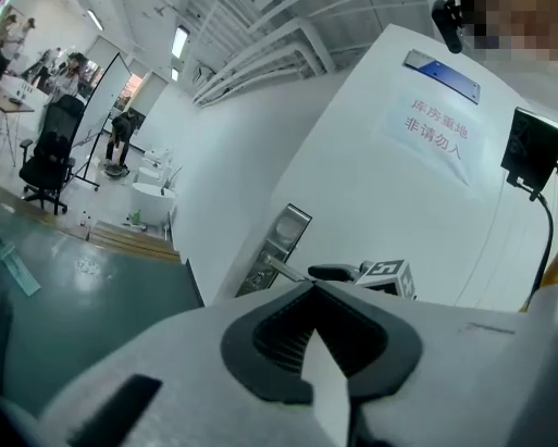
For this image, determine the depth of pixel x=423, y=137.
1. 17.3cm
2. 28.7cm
2
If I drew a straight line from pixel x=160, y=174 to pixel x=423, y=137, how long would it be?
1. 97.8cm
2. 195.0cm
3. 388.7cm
3
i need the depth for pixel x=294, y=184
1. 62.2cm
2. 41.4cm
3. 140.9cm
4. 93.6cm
2
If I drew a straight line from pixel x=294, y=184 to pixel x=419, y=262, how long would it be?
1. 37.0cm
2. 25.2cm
1
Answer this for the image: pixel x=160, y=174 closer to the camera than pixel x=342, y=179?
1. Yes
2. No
2
